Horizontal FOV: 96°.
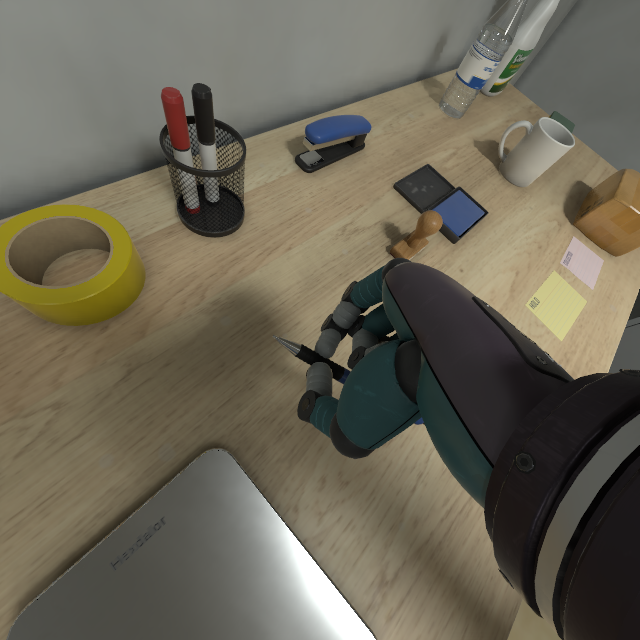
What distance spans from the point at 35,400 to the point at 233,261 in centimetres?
22.6

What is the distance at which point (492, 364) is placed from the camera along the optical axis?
0.076 metres

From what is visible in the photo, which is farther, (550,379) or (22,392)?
(22,392)

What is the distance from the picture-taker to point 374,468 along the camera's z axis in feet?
0.978

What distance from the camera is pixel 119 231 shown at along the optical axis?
0.920 feet

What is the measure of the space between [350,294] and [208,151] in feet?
0.821

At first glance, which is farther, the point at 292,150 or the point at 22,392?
the point at 292,150

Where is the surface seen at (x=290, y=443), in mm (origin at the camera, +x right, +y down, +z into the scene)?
(-30, 124, 287)

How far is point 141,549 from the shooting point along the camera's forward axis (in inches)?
8.46

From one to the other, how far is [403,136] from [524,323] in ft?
1.363

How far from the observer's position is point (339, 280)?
0.383 meters

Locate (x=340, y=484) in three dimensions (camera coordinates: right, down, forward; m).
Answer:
(0.020, 0.164, 0.284)

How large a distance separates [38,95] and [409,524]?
54.0 cm

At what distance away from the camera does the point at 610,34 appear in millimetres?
1029

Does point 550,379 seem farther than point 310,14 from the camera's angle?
No

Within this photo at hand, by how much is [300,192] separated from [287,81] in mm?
176

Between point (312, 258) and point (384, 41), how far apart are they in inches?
18.10

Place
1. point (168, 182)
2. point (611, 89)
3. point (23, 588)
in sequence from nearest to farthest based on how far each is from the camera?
point (23, 588) < point (168, 182) < point (611, 89)

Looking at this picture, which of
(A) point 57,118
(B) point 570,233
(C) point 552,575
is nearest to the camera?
(C) point 552,575

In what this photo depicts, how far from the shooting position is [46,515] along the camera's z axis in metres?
0.222

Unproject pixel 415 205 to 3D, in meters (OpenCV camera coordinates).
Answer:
(0.160, -0.192, 0.478)

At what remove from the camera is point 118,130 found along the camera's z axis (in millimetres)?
329

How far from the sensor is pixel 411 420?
101mm
